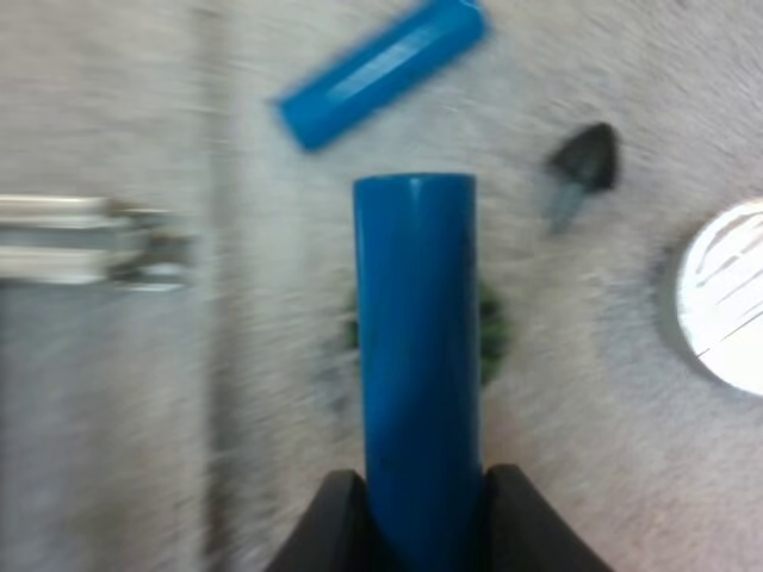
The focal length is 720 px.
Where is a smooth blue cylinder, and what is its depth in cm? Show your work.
Location: (414, 219)
Edges: (363, 374), (477, 372)
Span in pixels = sqrt((477 - 363)^2 + (374 - 372)^2) = 114 px
True span ≈ 1.4 cm
Depth = focal length * true span / span in pixels = 720 * 1.4 / 114 = 8.8 cm
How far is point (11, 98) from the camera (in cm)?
22.9
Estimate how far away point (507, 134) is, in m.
0.212
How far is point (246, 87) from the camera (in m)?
0.220
